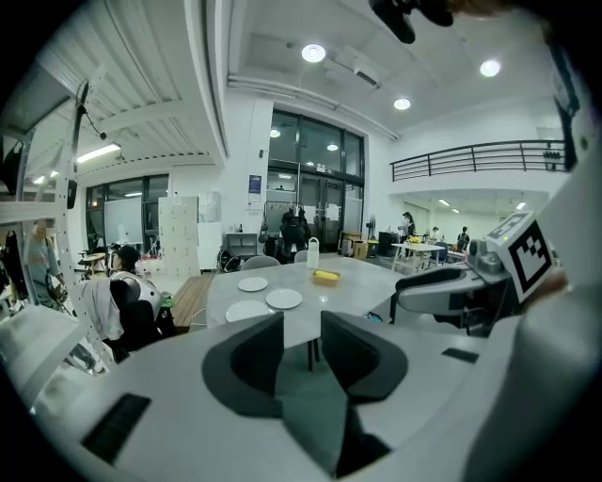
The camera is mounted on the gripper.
How much deeper does the spot at 252,142 sit in the image than the spot at 240,300 in cm?
250 centimeters.
In this picture, how far from the camera is the spot at 278,205 in cm?
353 centimeters.
Which is the more distant of the spot at 236,280 and the spot at 170,266?
The spot at 170,266.
